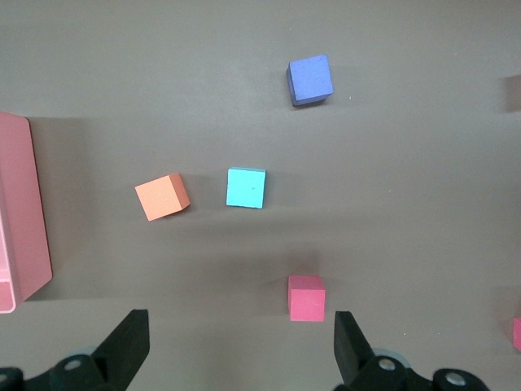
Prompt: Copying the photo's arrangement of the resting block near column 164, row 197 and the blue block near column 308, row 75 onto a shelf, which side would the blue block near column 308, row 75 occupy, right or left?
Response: right

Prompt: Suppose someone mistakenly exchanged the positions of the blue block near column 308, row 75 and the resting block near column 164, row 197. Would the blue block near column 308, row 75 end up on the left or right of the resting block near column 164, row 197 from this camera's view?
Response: left

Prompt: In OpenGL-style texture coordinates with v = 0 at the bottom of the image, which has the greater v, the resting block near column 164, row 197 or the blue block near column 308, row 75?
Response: the blue block

